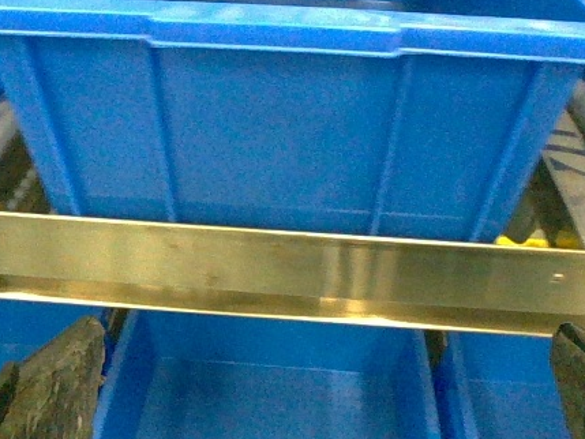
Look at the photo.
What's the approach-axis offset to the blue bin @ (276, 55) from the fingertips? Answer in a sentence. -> The forward distance from the fingertips along the gripper's axis to the blue bin @ (276, 55) is 20.1cm.
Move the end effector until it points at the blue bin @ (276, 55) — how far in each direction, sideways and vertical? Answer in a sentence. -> You point straight at the blue bin @ (276, 55) after moving 0.6cm left and 0.3cm up.
